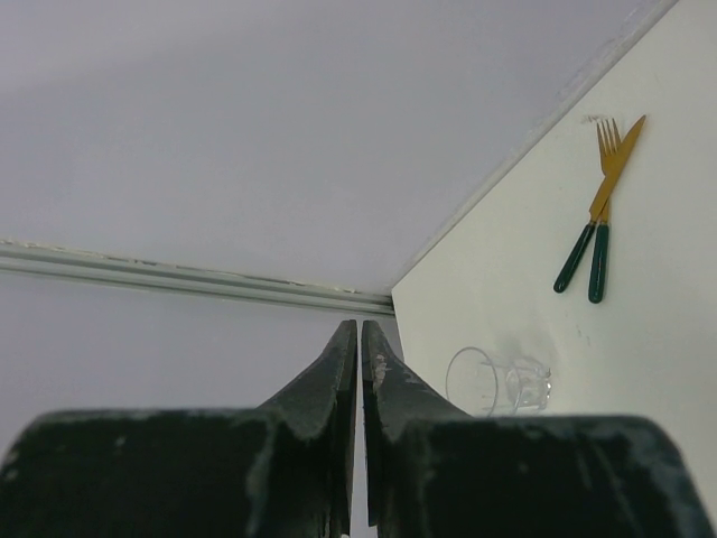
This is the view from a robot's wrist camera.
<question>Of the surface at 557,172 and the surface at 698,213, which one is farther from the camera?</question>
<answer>the surface at 557,172</answer>
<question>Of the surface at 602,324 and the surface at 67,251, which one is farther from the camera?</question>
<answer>the surface at 67,251</answer>
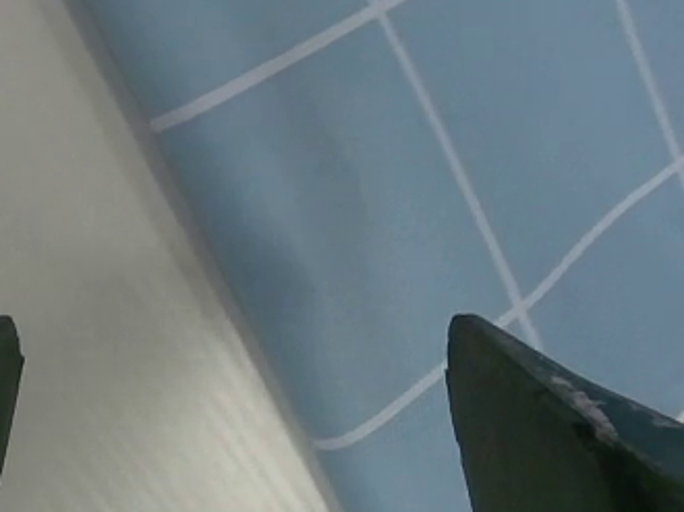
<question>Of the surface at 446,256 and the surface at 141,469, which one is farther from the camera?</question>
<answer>the surface at 446,256</answer>
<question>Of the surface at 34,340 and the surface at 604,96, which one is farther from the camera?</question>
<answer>the surface at 604,96</answer>
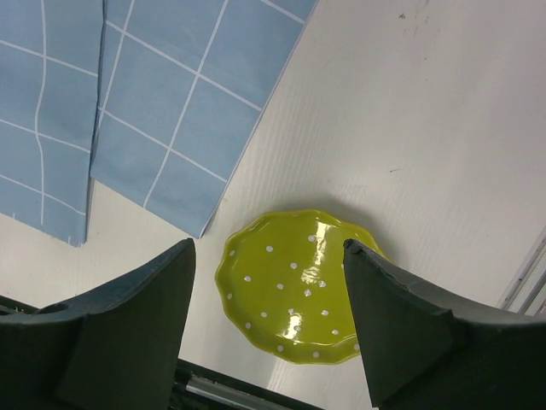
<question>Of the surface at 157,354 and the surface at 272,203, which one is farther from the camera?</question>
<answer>the surface at 272,203</answer>
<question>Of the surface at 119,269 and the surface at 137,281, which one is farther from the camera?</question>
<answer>the surface at 119,269</answer>
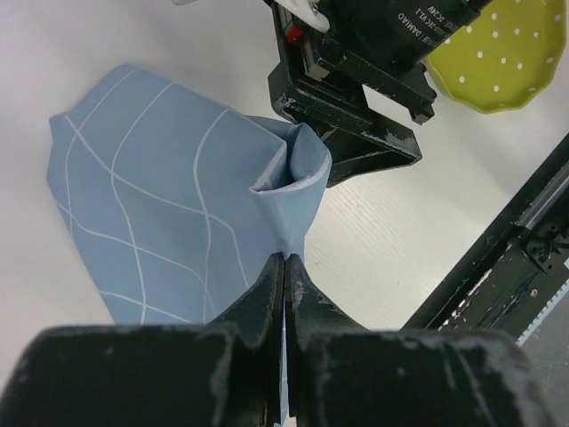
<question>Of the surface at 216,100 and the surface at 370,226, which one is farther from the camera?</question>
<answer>the surface at 370,226</answer>
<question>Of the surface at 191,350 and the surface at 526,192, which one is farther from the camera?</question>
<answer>the surface at 526,192</answer>
